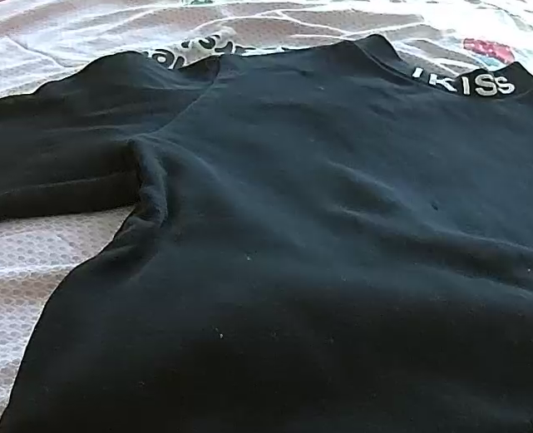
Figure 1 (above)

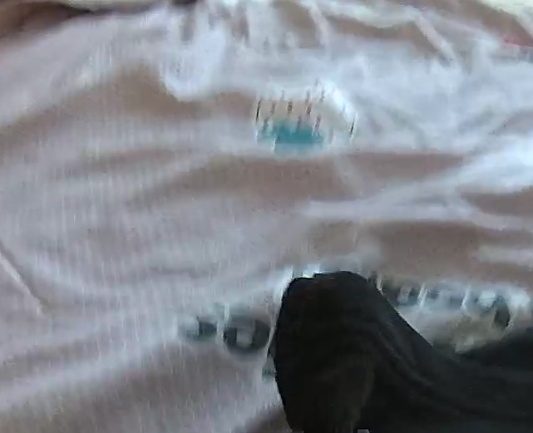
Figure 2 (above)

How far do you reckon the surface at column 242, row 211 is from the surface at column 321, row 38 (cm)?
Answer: ~21.4 cm.
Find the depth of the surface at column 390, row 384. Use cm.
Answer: ~13.5 cm.
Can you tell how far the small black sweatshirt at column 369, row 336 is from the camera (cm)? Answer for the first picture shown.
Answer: ~17.5 cm.
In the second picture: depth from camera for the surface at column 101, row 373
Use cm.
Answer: ~16.8 cm.
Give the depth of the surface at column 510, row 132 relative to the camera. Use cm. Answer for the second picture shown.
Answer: ~32.4 cm.
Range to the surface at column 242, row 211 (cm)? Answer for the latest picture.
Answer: ~23.9 cm.
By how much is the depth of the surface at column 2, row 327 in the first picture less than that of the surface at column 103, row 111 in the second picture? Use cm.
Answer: 10.2 cm.
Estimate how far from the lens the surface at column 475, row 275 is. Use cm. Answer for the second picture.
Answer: ~21.6 cm.
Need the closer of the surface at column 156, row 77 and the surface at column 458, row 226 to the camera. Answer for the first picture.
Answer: The surface at column 458, row 226.
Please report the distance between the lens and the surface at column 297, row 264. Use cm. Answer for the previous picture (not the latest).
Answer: ~20.3 cm.
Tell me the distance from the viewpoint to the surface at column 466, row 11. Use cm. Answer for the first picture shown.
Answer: ~55.5 cm.
